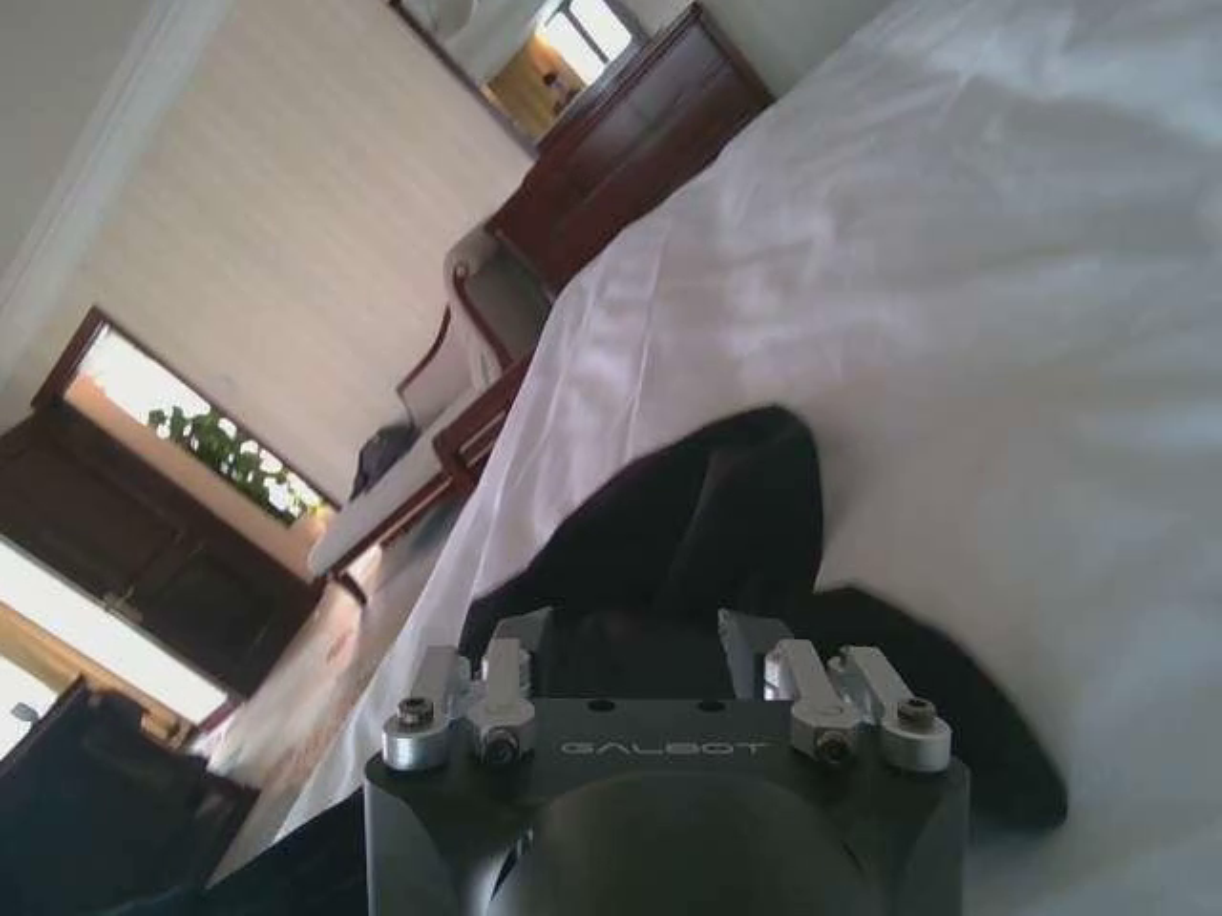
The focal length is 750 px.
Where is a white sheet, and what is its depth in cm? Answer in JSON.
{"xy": [948, 256], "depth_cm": 45.6}
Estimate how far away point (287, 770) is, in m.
2.878
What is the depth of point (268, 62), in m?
3.267
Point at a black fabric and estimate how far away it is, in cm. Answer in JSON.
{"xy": [388, 443], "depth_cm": 386.9}
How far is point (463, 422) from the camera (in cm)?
181.6
